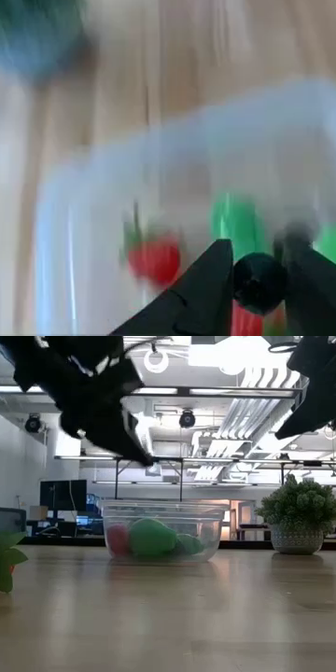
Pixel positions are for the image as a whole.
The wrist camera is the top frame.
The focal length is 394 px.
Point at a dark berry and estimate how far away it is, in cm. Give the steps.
Pixel: (258, 279)
Endpoints: (260, 253), (260, 315)
Span in the image = 315 - 253 = 62 px
Actual span ~ 1.5 cm
Depth = focal length * actual span / span in the image = 394 * 1.5 / 62 = 9.5 cm
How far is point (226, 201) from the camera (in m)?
0.231
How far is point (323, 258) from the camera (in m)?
0.092
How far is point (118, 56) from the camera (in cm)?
34.6
